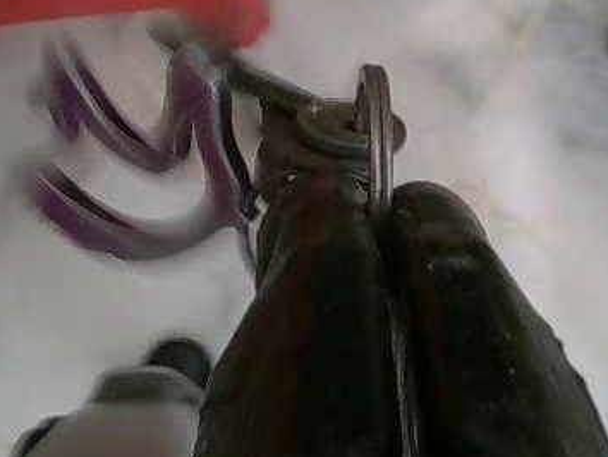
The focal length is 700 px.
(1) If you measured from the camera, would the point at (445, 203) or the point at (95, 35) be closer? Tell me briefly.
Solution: Going with the point at (445, 203).
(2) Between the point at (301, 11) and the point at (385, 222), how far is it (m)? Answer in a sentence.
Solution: I'd say 0.604 metres.
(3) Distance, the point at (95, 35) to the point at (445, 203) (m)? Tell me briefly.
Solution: About 0.615 metres, straight-line.
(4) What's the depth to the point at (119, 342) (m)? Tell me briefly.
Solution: 0.634 metres.
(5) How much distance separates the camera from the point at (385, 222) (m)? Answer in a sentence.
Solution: That's 0.080 metres.
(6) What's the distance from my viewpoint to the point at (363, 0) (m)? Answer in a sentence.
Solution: I'd estimate 0.651 metres.
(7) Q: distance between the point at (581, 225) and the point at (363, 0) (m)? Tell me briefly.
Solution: About 0.306 metres.
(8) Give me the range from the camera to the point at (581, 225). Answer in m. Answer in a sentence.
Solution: It's about 0.665 metres away.
